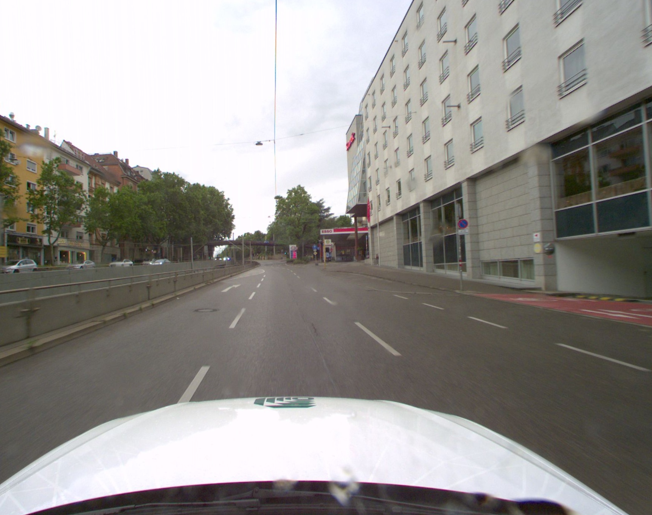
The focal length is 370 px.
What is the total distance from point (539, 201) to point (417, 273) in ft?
36.4

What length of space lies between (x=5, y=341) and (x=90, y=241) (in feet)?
210

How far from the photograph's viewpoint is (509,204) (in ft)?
64.6

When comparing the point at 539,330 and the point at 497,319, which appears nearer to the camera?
the point at 539,330

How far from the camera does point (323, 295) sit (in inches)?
618

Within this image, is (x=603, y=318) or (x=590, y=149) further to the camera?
(x=590, y=149)

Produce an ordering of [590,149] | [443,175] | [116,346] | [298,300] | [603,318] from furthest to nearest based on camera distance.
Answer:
[443,175], [590,149], [298,300], [603,318], [116,346]

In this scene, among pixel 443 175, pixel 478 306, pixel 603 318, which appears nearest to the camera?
pixel 603 318

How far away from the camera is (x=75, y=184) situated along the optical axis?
4296 cm

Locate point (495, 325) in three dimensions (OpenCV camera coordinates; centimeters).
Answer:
(368, 149, 872)

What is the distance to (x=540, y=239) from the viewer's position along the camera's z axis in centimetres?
1681

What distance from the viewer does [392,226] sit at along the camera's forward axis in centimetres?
3758

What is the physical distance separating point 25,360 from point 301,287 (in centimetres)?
1597

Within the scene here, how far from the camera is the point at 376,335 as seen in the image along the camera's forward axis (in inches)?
293

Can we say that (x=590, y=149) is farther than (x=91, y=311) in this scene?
Yes

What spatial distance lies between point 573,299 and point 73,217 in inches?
2068

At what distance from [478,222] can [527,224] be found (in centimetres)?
411

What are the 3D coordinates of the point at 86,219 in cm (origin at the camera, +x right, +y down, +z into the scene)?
(-3499, -549, 4931)

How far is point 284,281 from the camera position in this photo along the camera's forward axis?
25621 mm

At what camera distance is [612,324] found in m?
8.54

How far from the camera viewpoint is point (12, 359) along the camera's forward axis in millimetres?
5031

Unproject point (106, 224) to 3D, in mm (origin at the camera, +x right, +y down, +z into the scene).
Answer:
(-32717, -4915, 50632)

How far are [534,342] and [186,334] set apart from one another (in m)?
6.56
